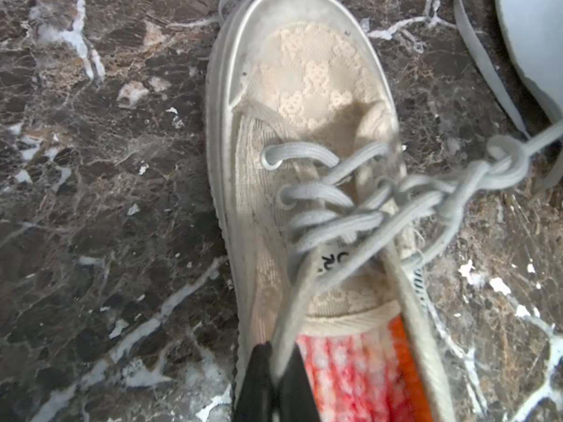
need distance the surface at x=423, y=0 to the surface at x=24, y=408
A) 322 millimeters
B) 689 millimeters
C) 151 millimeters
A
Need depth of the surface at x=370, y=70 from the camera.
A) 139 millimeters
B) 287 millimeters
A
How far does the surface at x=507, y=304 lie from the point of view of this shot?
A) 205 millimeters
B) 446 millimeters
A
